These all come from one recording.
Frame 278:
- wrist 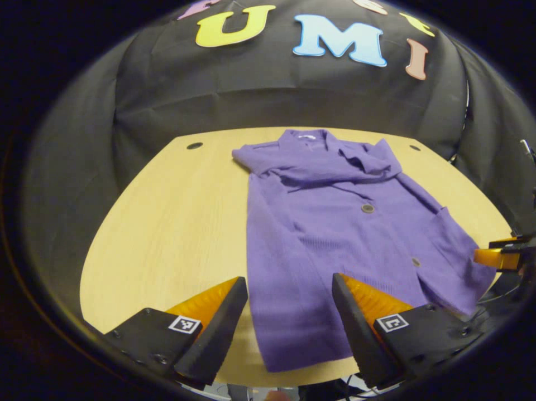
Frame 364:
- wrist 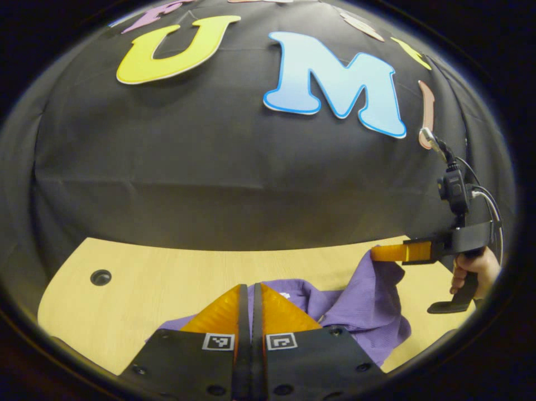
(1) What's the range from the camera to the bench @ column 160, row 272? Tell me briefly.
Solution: Maybe 0.35 m.
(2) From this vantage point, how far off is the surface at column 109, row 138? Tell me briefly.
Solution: 0.24 m or so.
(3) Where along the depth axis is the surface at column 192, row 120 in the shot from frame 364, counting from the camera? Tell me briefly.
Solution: 0.27 m or so.
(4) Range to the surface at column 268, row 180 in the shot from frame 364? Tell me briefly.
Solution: Roughly 0.37 m from the viewpoint.
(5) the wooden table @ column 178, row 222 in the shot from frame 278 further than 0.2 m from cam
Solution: yes
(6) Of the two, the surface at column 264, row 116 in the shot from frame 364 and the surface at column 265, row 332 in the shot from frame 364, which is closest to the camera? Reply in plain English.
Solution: The surface at column 265, row 332 in the shot from frame 364.
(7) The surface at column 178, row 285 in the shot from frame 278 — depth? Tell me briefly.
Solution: Maybe 0.21 m.
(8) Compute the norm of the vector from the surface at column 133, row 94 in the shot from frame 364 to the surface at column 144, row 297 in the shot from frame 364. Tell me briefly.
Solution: Straight line: 0.49 m.
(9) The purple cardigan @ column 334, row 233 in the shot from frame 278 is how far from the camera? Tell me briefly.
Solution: 0.25 m, roughly.
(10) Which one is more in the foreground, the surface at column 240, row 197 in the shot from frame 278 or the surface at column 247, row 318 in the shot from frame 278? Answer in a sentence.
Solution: The surface at column 247, row 318 in the shot from frame 278 is the nearer one.
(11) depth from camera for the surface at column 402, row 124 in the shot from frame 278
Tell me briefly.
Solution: Depth: 0.62 m.
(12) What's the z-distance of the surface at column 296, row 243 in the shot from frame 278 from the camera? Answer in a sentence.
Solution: The depth is 0.24 m.
